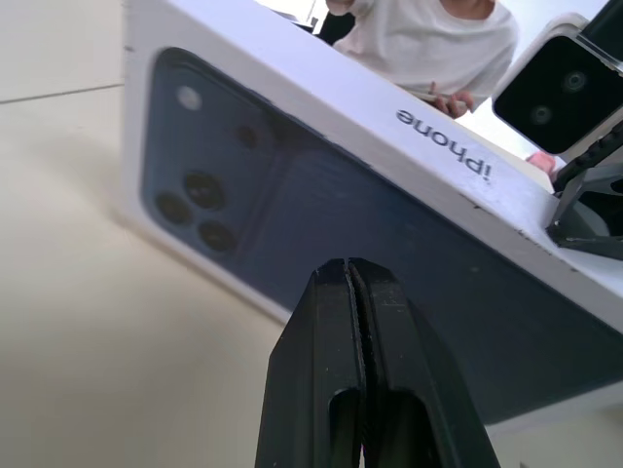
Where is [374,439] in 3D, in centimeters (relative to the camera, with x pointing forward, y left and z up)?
(6.0, -1.0, -3.2)

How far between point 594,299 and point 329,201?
2.90 inches

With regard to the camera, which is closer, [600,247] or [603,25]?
[600,247]

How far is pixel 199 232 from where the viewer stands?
14.5cm

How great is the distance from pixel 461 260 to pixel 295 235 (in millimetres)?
50

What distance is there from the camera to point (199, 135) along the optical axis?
0.12 m

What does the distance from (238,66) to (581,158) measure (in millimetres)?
122

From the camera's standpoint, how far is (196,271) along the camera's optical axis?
0.563 feet

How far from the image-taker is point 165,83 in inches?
4.27

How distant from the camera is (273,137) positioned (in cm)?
10.4

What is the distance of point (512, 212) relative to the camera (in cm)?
9.7

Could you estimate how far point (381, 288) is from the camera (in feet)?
0.24

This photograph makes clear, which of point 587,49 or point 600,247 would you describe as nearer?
point 600,247

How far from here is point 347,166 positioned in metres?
0.10

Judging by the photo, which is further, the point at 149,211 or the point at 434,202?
the point at 149,211

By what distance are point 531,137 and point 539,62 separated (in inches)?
1.28

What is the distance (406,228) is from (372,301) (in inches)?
1.72

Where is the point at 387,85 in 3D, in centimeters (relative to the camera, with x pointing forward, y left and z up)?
(10.9, -2.2, 4.3)

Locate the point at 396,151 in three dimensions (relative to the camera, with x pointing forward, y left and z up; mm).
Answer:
(94, -21, 21)

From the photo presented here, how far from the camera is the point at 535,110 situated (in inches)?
6.69
